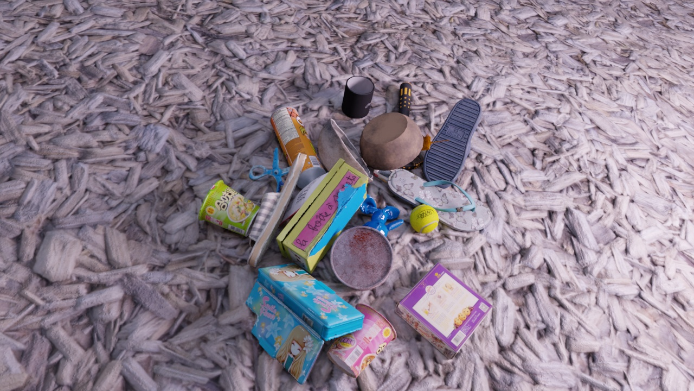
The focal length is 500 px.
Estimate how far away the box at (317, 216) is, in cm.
104.5
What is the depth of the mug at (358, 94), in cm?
137.5
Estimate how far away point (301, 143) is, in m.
1.188
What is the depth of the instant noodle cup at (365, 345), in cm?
93.1
